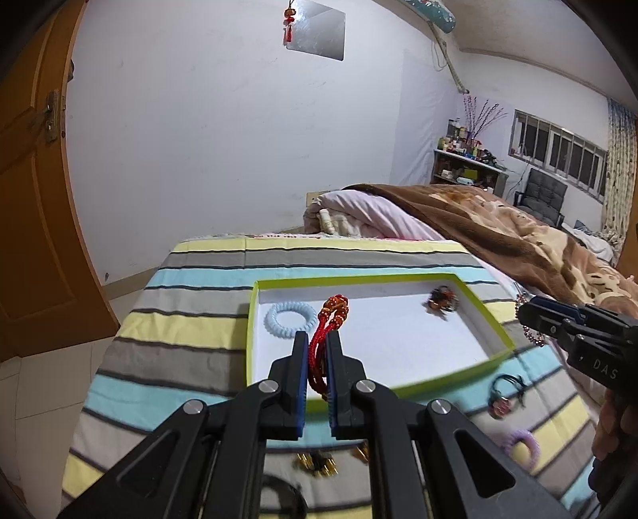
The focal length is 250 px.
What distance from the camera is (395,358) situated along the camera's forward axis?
0.23 meters

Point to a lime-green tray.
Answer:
(252, 319)

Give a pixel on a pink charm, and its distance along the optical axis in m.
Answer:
[502, 407], 0.165 m

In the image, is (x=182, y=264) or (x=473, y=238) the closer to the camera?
(x=182, y=264)

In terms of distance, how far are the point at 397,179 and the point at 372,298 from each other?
1898mm

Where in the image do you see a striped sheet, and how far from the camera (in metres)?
[187, 319], 0.257 metres

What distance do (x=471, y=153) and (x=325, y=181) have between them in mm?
1740

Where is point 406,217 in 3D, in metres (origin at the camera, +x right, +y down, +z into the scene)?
(0.244, -0.149, 0.610)

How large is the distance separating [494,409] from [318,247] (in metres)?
0.36

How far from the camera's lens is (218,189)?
1127 mm

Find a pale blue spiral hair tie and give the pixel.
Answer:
(289, 320)

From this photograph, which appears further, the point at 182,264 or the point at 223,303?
the point at 182,264

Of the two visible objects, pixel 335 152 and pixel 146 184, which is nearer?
pixel 146 184

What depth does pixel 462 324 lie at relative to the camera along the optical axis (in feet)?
0.90

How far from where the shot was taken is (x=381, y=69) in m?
1.22

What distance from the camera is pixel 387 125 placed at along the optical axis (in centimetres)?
152.0

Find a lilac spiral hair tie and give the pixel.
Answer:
[520, 442]

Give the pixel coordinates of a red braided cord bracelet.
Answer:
(319,345)

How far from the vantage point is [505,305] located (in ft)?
1.00

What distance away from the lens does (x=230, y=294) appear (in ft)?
0.99

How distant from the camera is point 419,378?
0.21 metres

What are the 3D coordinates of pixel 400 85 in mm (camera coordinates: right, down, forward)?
(655, -1441, 1378)

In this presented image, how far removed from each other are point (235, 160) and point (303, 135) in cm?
42.1
